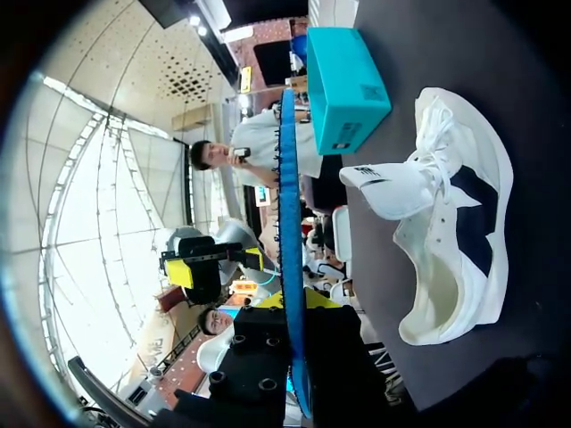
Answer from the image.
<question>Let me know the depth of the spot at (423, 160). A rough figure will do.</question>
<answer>~137mm.</answer>
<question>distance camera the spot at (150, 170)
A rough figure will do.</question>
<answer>~4148mm.</answer>
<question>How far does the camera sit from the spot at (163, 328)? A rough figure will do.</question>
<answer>~3490mm.</answer>
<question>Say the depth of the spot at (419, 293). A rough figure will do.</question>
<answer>~167mm.</answer>
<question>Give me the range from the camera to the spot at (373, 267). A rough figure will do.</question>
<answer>~585mm.</answer>
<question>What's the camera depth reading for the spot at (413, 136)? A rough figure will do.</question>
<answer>~265mm.</answer>
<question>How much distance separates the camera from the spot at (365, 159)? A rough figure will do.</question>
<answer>~550mm.</answer>
